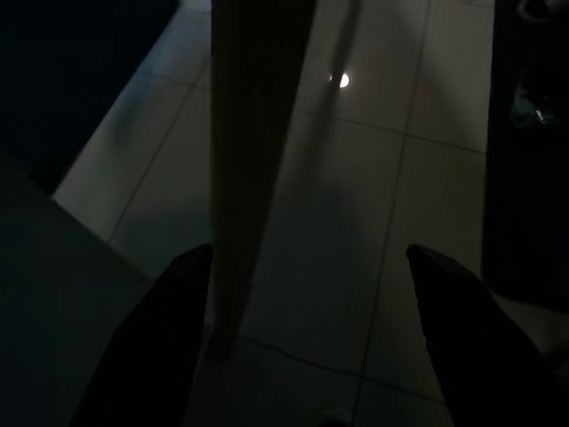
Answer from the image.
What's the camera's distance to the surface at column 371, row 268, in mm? 742
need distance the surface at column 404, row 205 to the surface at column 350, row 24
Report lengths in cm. 57.7
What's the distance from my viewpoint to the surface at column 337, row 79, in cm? 95.1
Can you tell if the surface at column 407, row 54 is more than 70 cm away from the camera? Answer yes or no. Yes
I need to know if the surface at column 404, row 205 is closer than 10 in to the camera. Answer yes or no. No
